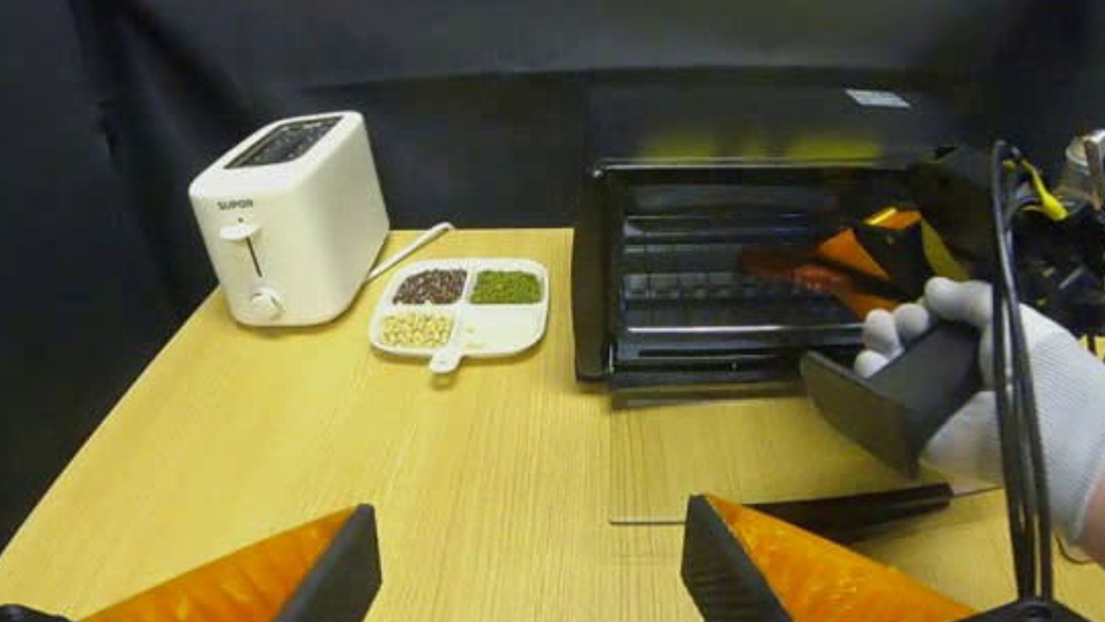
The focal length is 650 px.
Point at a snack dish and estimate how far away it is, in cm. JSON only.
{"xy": [461, 308], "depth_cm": 55.7}
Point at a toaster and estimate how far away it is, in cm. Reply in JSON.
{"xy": [288, 215], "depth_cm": 50.7}
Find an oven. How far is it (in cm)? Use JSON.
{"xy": [761, 280], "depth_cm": 51.2}
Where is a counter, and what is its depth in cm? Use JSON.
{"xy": [504, 514], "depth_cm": 37.1}
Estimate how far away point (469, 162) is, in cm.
76.1
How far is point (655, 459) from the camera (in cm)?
40.7
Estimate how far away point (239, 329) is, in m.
0.56
